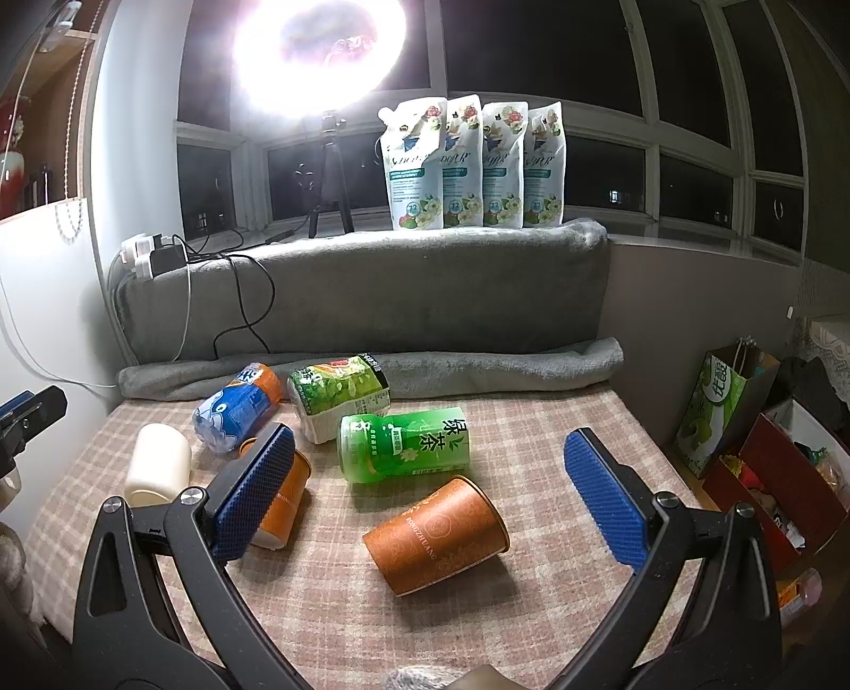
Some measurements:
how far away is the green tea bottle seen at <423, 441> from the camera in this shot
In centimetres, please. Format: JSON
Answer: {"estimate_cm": 27.3}
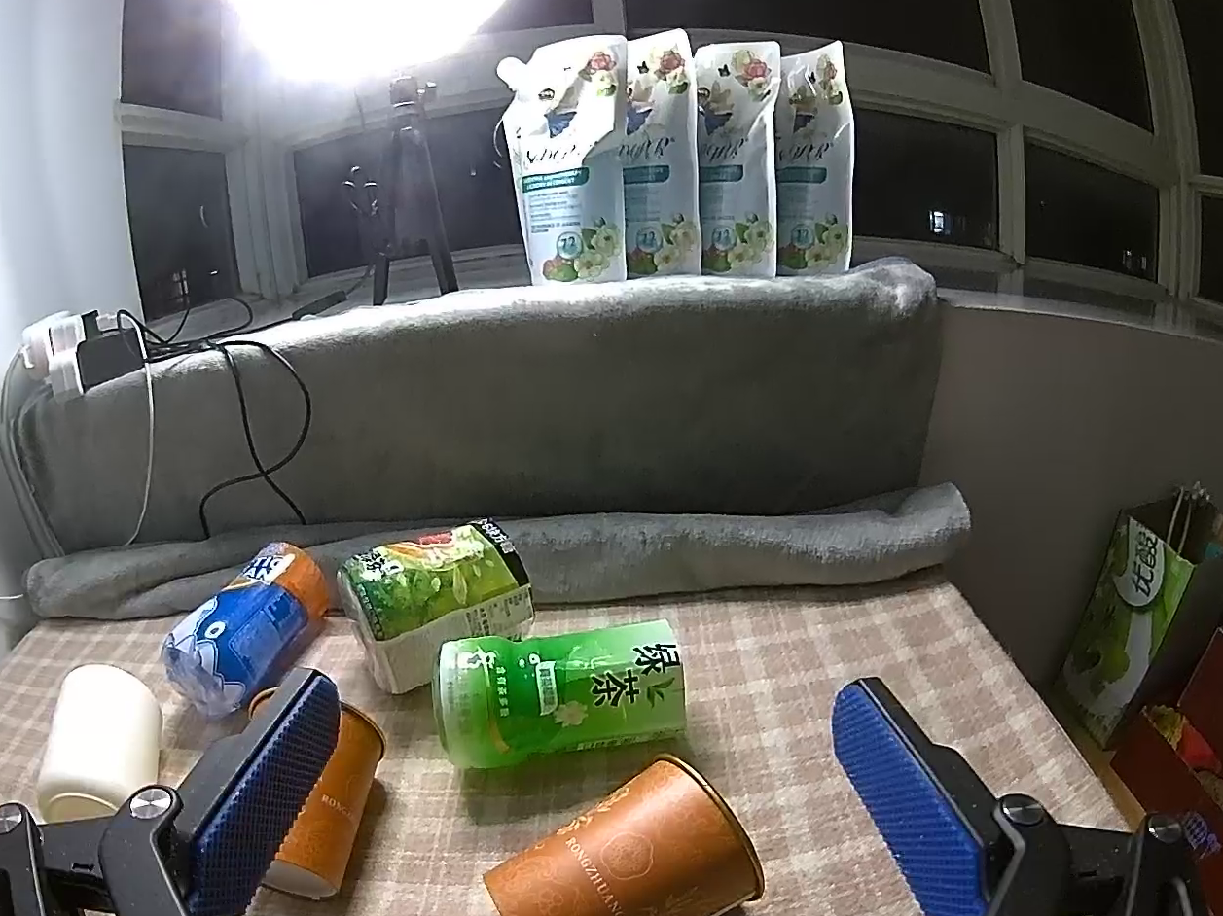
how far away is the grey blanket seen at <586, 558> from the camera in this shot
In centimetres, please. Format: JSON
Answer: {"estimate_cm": 39.2}
